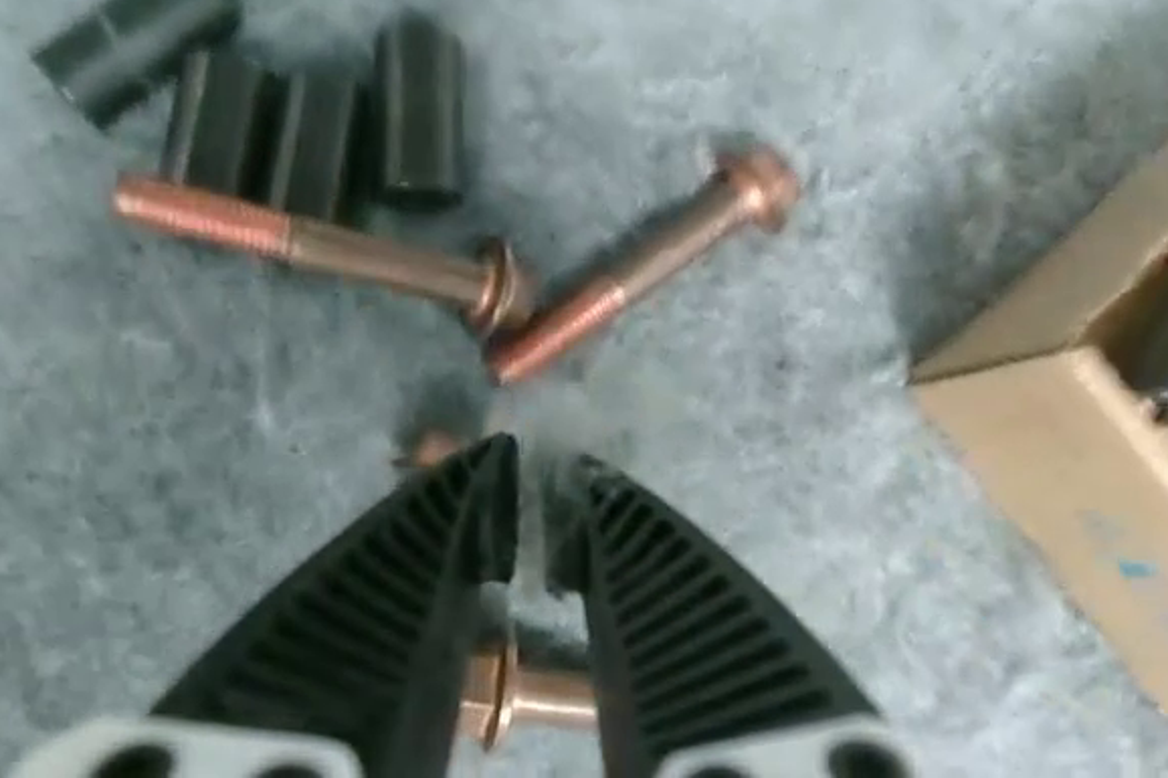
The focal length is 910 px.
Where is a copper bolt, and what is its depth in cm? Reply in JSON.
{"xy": [492, 292], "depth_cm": 17.4}
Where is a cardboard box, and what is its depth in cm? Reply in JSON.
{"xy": [1110, 490], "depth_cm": 15.9}
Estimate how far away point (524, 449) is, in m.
0.18
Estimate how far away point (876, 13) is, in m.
0.22
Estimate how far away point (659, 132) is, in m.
0.20
